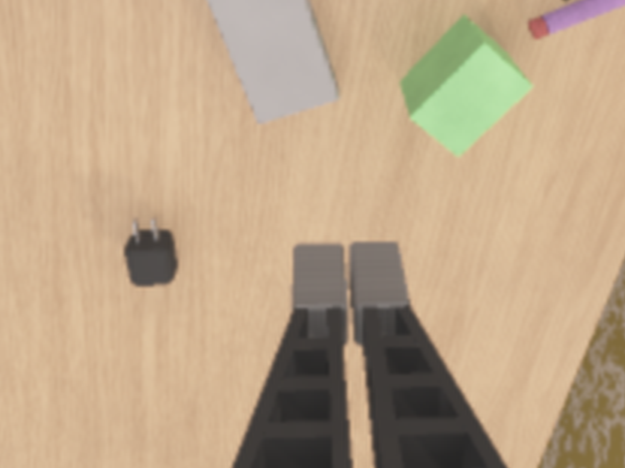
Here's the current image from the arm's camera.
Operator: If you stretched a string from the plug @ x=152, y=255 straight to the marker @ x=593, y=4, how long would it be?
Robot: 12.3 inches
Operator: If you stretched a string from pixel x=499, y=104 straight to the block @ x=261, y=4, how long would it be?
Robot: 5.6 inches
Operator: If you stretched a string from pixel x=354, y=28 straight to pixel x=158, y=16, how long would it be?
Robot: 4.6 inches
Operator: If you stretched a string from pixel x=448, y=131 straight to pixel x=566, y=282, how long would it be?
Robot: 7.6 inches
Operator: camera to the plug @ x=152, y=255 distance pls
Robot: 17.6 inches
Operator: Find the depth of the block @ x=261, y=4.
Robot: 13.9 inches
